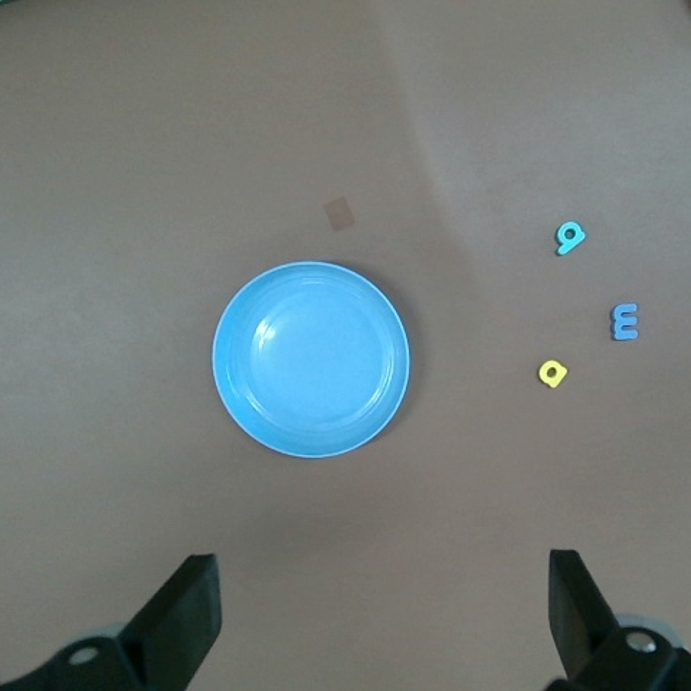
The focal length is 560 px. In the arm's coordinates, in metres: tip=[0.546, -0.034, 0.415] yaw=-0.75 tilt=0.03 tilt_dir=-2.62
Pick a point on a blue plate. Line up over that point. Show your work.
Blue plate: at (310, 344)
Going straight down, the gripper lands at: (416, 365)
Offset right in the picture ≈ -0.109 m
Offset up in the picture ≈ 0.024 m
Picture right, in the arm's axes = (cos(yaw), sin(yaw)) = (cos(-0.75), sin(-0.75)) = (0.732, -0.682)
Picture up, in the arm's axes = (-sin(yaw), cos(yaw)) = (0.682, 0.732)
Move = offset right · picture right + offset up · picture up = -0.109 · (0.732, -0.682) + 0.024 · (0.682, 0.732) = (-0.063, 0.092) m
New position = tip + move = (0.546, -0.034) + (-0.063, 0.092) = (0.483, 0.058) m
Length of the move = √((-0.063)² + 0.092²) = 0.112 m
Lined up to begin with (within 0.02 m)? 0.112 ≥ 0.02, so no
